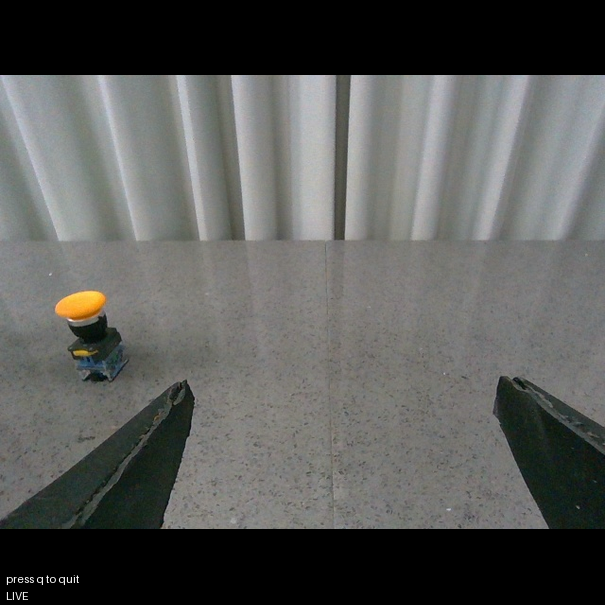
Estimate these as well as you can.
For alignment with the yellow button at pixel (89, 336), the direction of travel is left.
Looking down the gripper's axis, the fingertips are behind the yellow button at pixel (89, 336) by 19.3 cm.
